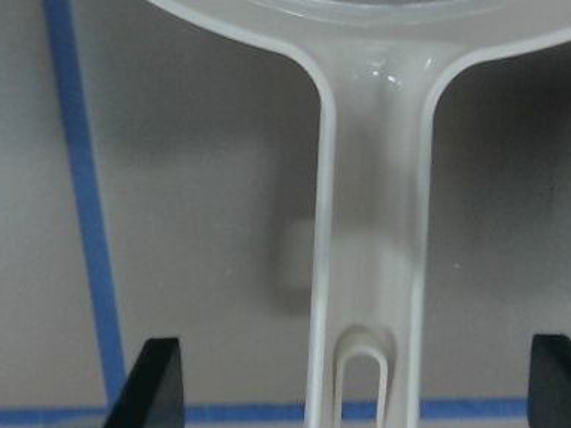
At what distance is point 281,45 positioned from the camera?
19.1 cm

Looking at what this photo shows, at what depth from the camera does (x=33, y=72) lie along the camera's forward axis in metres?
0.25

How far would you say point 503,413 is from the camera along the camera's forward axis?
0.937 feet

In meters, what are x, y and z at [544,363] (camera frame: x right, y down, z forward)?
(0.052, 0.030, 0.139)

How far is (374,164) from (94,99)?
0.373 feet

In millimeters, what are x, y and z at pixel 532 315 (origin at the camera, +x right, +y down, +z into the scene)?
(97, 40, 271)

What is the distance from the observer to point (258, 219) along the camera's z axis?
0.27 metres

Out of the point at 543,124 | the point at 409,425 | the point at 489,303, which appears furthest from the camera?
the point at 489,303

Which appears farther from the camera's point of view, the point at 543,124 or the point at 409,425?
the point at 543,124

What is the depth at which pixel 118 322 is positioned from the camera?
283 millimetres

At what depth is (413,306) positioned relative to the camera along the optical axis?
0.20 meters

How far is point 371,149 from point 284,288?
91mm

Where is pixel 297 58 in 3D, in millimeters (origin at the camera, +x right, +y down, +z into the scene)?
(3, -43, 191)

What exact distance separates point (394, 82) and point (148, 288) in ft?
0.44

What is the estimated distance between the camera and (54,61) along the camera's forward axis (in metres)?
0.25

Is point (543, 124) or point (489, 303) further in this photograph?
point (489, 303)

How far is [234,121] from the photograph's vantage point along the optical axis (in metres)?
0.26

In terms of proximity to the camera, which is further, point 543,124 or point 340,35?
point 543,124

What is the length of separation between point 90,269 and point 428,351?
0.14m

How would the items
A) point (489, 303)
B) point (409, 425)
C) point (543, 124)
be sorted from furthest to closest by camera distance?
point (489, 303) > point (543, 124) > point (409, 425)

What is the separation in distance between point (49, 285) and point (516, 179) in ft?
0.61

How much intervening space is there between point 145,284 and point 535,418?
0.17m

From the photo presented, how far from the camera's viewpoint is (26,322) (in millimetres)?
286
